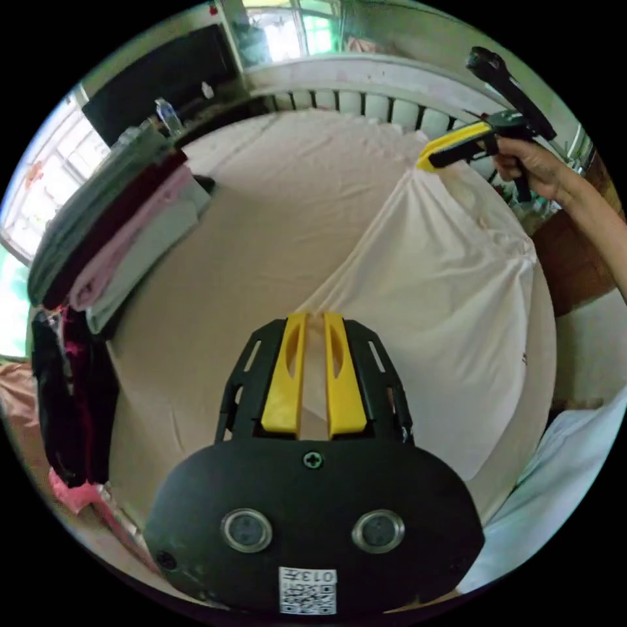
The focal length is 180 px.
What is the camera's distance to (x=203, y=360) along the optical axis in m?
0.22

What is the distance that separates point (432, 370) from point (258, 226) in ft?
1.01

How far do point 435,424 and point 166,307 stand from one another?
424 millimetres

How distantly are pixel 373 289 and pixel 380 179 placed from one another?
0.21m

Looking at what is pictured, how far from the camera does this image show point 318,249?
0.746 ft

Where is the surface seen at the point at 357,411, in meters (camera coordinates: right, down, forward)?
(0.017, 0.037, 0.068)

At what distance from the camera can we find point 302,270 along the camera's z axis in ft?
0.73

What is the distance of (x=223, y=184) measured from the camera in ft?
1.00

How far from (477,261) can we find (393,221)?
0.435ft

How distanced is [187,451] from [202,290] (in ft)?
0.81

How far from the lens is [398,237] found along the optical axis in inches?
8.36

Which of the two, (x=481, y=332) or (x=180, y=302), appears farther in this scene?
(x=180, y=302)

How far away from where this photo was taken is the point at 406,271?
0.20 m

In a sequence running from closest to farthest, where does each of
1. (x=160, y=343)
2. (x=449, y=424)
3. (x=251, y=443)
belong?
1. (x=251, y=443)
2. (x=449, y=424)
3. (x=160, y=343)

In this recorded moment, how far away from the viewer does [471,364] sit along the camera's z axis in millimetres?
172

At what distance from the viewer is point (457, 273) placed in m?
0.19

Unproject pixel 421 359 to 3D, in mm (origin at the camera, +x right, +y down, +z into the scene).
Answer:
(118, 45, 183)

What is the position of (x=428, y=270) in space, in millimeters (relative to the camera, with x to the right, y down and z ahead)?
(139, -59, 197)

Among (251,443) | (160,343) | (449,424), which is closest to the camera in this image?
(251,443)

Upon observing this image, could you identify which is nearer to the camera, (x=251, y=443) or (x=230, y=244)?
(x=251, y=443)

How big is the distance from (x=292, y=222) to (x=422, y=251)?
0.605 feet

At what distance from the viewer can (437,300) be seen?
19.0 cm
